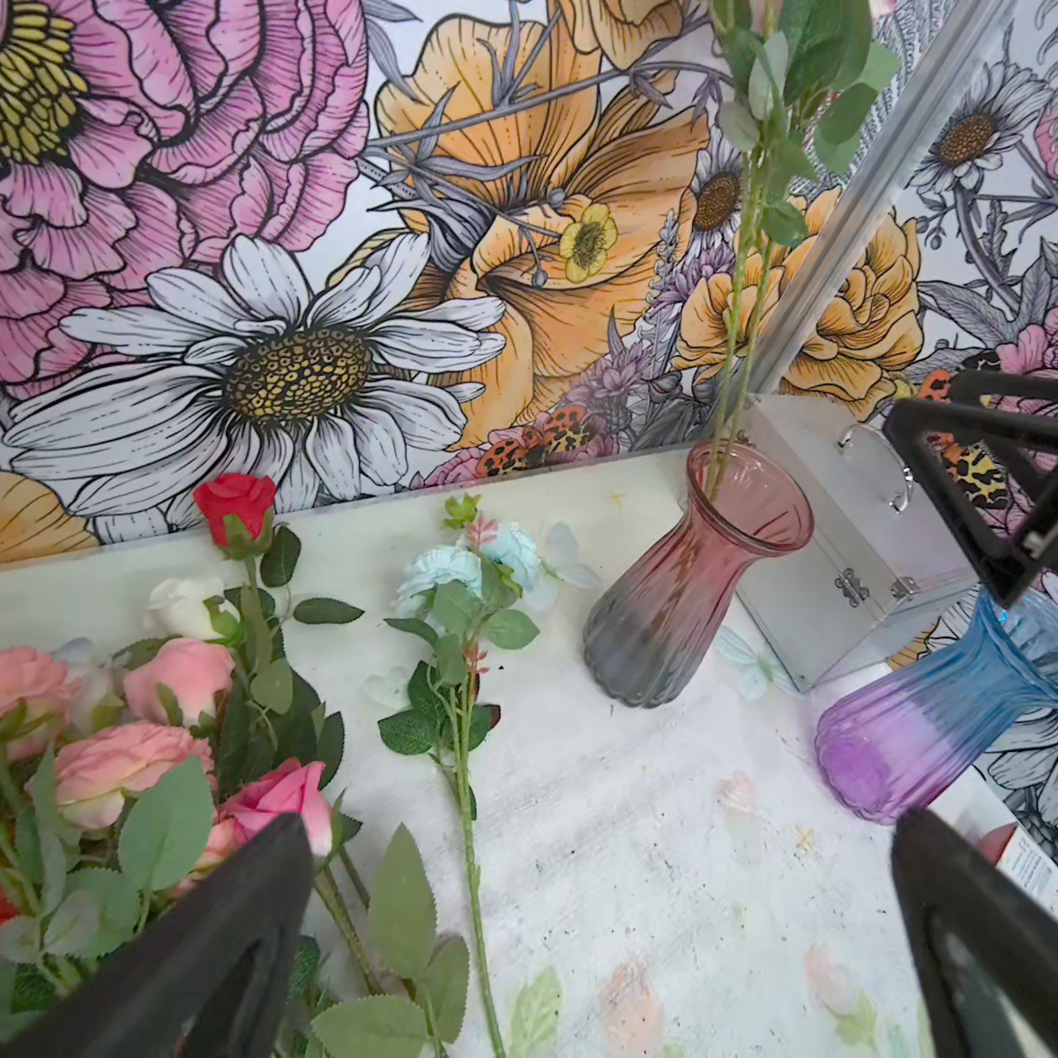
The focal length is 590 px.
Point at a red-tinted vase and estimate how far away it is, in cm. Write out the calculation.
Pixel: (654, 622)
Edges: (594, 679), (776, 464)
Apparent size = sqrt((776 - 594)^2 + (679 - 464)^2) = 282 px
True size: about 22.8 cm
Depth = focal length * true size / apparent size = 590 * 22.8 / 282 = 47.7 cm
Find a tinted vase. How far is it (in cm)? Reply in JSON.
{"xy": [901, 736], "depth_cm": 49.3}
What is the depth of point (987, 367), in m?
0.624
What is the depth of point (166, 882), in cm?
27.8
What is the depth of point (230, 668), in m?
0.394
